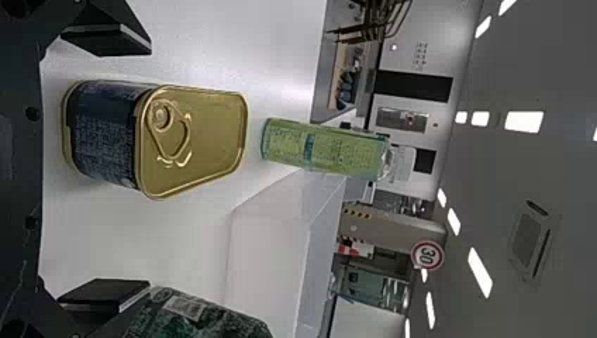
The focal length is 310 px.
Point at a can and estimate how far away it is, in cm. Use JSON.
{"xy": [154, 137], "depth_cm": 14.1}
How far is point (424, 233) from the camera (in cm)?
808.2
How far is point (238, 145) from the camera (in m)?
0.22
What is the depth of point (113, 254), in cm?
19.7
